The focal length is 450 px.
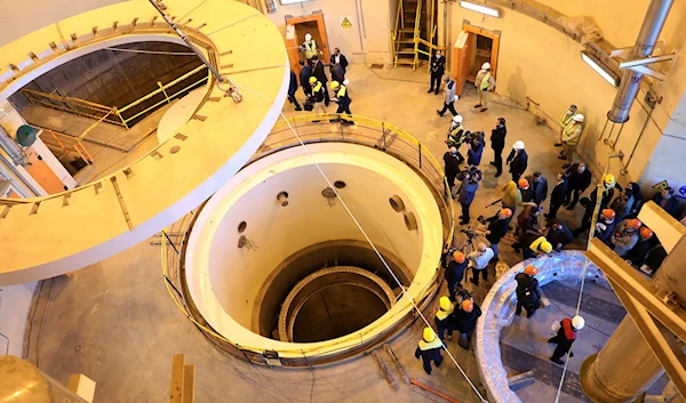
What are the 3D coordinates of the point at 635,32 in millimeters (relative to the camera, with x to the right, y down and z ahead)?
(5299, -3070, 8117)

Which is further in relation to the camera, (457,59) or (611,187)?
(457,59)

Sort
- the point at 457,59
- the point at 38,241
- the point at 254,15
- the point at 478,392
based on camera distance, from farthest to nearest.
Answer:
the point at 457,59 → the point at 254,15 → the point at 478,392 → the point at 38,241

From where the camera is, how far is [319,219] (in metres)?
14.2

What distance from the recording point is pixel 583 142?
10758mm

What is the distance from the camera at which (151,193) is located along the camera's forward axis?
6.11 meters

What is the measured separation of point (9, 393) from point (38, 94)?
15.1 m

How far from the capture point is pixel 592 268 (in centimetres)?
828

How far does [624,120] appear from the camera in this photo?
8.46 m

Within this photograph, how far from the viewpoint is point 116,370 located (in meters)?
8.71

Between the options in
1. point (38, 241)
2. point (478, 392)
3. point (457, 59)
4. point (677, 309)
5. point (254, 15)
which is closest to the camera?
point (677, 309)

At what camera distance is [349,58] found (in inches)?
590

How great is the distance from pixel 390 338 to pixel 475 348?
60.7 inches

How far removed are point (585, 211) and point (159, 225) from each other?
7986 millimetres

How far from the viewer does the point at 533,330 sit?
815 cm

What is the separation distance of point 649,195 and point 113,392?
11.2 m

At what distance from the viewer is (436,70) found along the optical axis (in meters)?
12.4

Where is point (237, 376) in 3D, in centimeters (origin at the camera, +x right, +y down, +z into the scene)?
(-197, 326, 834)

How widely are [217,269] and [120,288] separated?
2.17m

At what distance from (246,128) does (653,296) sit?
17.4 ft

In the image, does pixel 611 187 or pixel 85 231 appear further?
pixel 611 187

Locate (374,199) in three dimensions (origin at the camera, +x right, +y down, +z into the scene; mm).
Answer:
(871, -63, 12391)

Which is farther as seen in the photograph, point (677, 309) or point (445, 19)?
point (445, 19)
